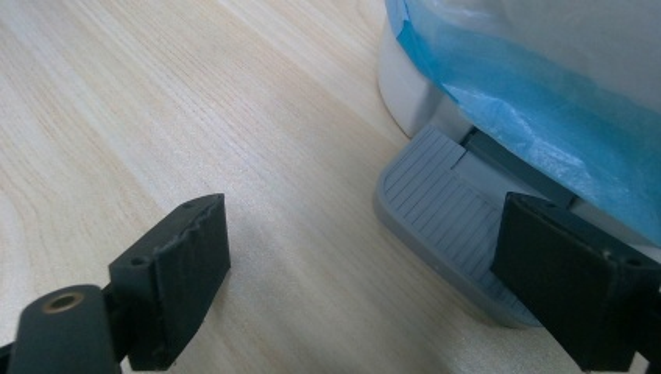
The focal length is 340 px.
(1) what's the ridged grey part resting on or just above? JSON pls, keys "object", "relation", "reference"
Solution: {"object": "ridged grey part", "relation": "on or just above", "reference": "light wood-grain surface"}
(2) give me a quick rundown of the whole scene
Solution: A gripper's two black fingers are open over a light wood-grain surface. On the right is a white container-like object with a grey ridged part at its base, and thin plastic with a bright blue band hangs over it. The left side of the surface is clear apart from the gripper finger.
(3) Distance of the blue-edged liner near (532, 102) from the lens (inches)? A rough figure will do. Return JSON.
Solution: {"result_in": 4}
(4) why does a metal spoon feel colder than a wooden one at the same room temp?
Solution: Metal conducts heat away from your skin much faster than wood does.
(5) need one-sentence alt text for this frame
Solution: Two dark gripper fingers over a pale wood-look surface, beside a white object with a grey ridged pedal-like part and blue-and-white plastic film.
